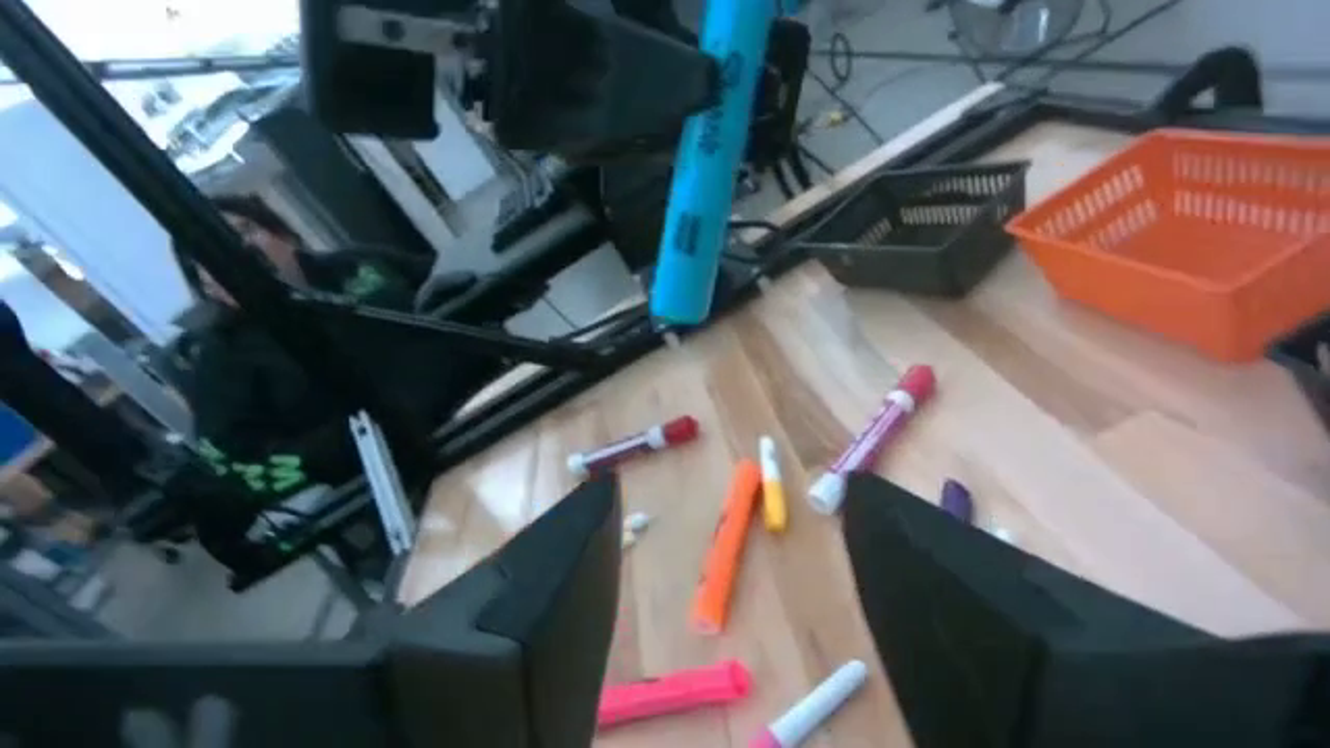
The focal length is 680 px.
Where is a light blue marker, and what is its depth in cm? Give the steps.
Location: (703, 225)
Opposite edges: (679, 152), (738, 165)
Span in pixels = √((738 - 679)² + (165 - 152)²) = 60 px
Physical span ≈ 1.7 cm
Distance from the camera = focal length · physical span / span in pixels = 680 · 1.7 / 60 = 19.3 cm
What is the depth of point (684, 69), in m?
0.177
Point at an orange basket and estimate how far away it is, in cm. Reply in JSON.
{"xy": [1179, 239], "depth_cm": 41.9}
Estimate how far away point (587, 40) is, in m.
0.199
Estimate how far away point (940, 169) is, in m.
0.551
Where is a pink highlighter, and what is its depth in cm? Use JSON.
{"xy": [717, 684], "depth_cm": 32.8}
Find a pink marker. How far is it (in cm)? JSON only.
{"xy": [911, 391], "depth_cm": 42.1}
